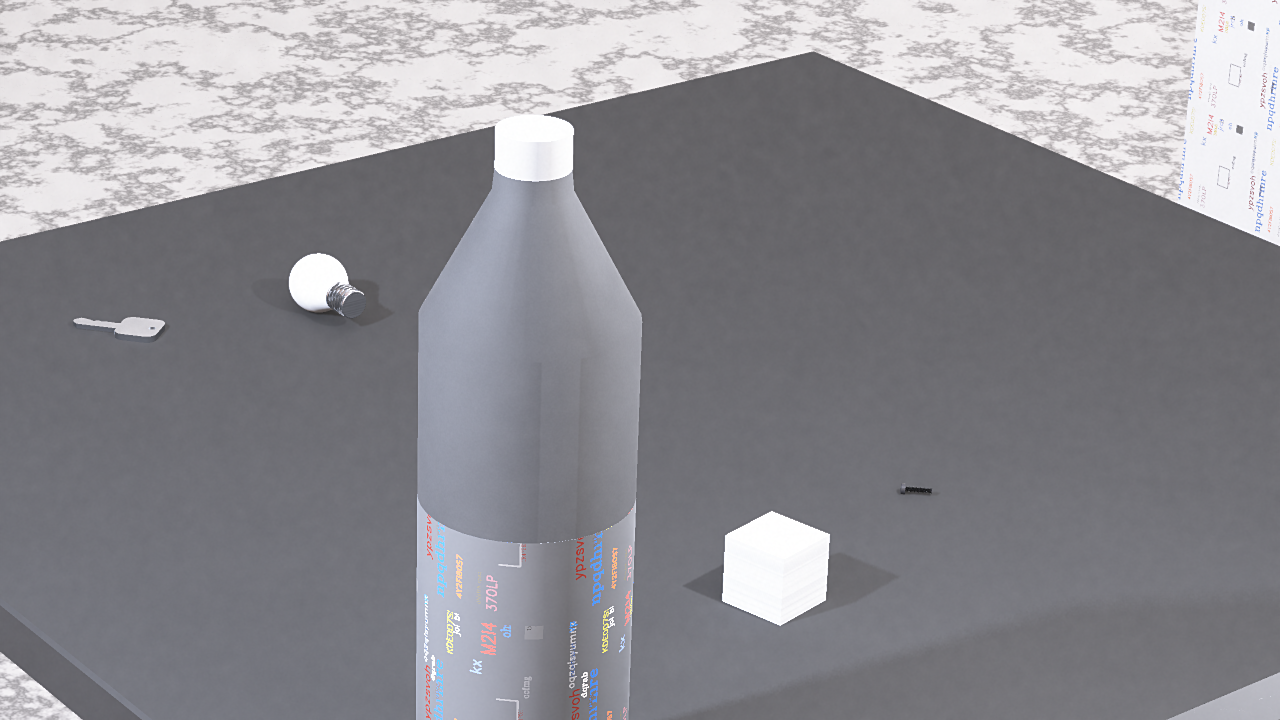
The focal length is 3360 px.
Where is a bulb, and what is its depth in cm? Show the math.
Pixel: (325, 287)
Endpoints: (324, 311), (333, 258)
Size in pixels = √((333 - 324)² + (311 - 258)²) = 54 px
Actual size ≈ 3.1 cm
Depth = focal length · actual size / size in pixels = 3360 · 3.1 / 54 = 192.9 cm
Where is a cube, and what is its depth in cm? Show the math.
Pixel: (775, 568)
Endpoints: (772, 621), (778, 514)
Size in pixels = √((778 - 772)² + (621 - 514)²) = 107 px
Actual size ≈ 5.3 cm
Depth = focal length · actual size / size in pixels = 3360 · 5.3 / 107 = 166.4 cm
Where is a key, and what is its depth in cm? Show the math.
Pixel: (126, 328)
Endpoints: (73, 322), (162, 332)
Size in pixels = √((162 - 73)² + (332 - 322)²) = 90 px
Actual size ≈ 5.2 cm
Depth = focal length · actual size / size in pixels = 3360 · 5.2 / 90 = 194.1 cm
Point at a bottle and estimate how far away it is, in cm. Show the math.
Pixel: (527, 454)
Endpoints: (418, 417), (638, 418)
Size in pixels = √((638 - 418)² + (418 - 417)²) = 220 px
Actual size ≈ 8.6 cm
Depth = focal length · actual size / size in pixels = 3360 · 8.6 / 220 = 131.3 cm
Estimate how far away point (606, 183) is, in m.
2.10
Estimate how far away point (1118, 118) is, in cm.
468.5
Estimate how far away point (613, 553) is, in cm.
133.4
